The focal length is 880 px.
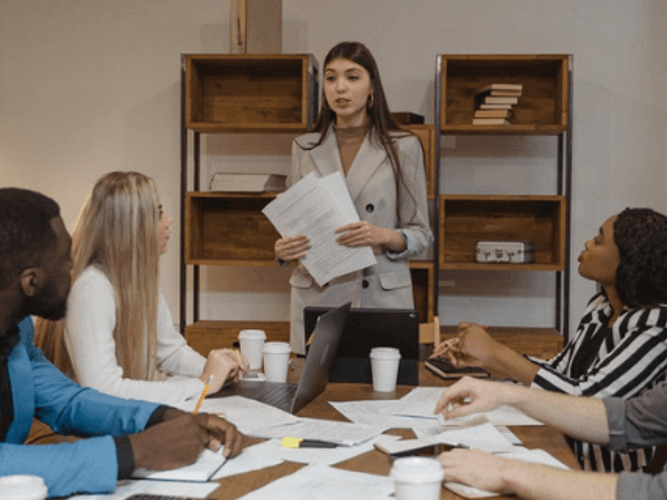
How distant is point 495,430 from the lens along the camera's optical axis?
1.67 meters

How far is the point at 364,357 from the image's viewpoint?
2.21 metres

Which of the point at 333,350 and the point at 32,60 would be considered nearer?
the point at 333,350

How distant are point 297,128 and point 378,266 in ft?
4.39

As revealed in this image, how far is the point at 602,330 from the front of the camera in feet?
7.45

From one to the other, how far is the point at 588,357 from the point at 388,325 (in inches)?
20.7

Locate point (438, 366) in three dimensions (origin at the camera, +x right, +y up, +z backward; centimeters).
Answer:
(28, -31, -235)

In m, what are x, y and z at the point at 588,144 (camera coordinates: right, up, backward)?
(1.27, 0.53, -4.39)

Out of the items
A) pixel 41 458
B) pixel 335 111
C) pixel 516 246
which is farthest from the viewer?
pixel 516 246

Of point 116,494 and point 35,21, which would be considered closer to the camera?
point 116,494

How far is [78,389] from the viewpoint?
1744mm

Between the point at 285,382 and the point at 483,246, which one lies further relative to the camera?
the point at 483,246

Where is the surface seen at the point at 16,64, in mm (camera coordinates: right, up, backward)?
(-1658, 968, -4605)

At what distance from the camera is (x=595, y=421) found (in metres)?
1.65

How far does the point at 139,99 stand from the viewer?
4555mm

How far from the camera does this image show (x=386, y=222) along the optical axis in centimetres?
307

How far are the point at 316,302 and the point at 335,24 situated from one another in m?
1.99

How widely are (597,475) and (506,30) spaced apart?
11.5 ft

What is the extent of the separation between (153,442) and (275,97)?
3247 mm

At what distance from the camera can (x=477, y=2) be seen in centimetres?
440

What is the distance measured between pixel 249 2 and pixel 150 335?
2269 mm

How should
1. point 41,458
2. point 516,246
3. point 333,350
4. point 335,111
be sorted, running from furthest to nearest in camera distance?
point 516,246, point 335,111, point 333,350, point 41,458

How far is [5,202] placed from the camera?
143cm
